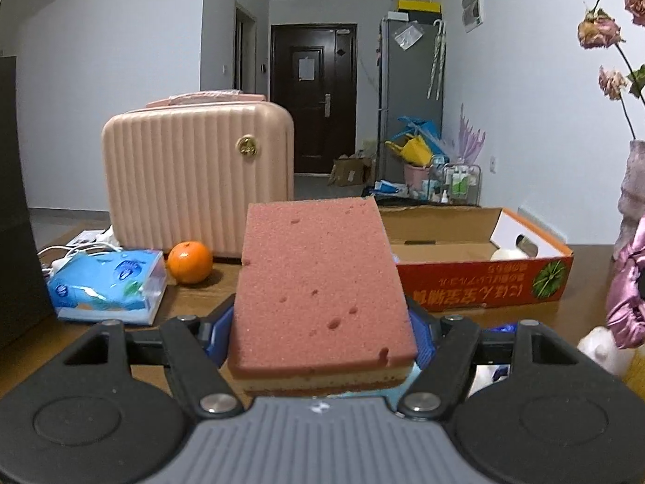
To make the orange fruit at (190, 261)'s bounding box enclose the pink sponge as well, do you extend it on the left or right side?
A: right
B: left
A

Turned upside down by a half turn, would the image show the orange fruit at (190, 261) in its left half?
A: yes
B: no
B

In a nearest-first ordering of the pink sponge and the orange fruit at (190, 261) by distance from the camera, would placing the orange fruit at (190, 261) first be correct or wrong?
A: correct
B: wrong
B

